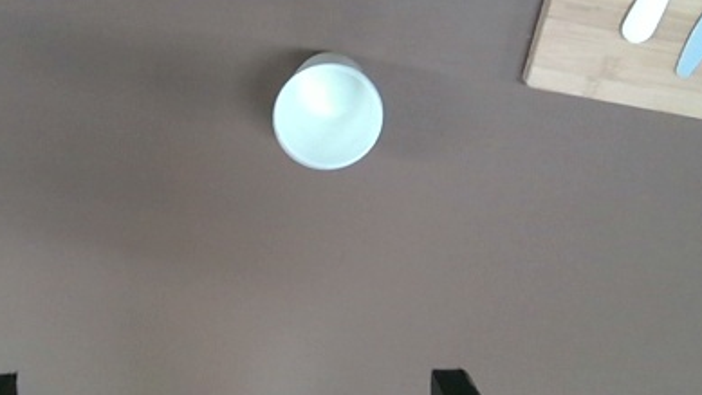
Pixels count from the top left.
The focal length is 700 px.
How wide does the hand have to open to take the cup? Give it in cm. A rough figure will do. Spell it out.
Eight centimetres

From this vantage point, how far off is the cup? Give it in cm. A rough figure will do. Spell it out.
Fifty-one centimetres

